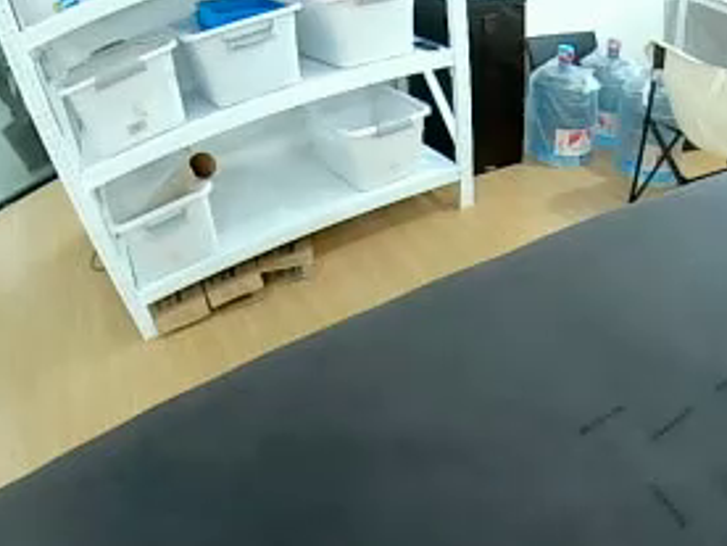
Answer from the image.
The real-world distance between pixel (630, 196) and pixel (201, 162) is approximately 144.5 cm.
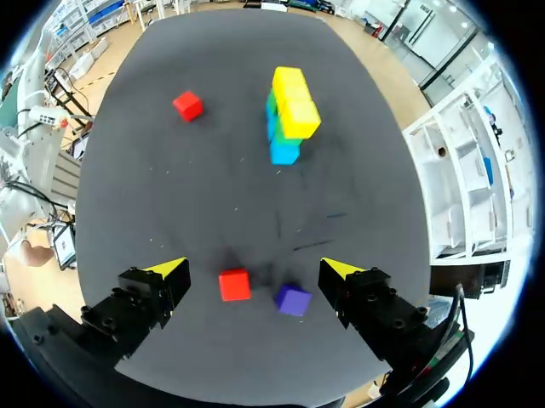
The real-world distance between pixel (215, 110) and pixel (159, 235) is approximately 20.1 cm.
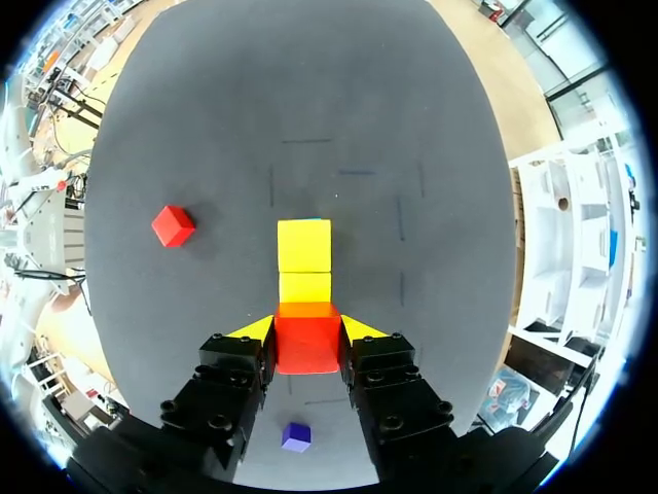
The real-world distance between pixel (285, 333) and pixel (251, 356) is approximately 3.0 cm.
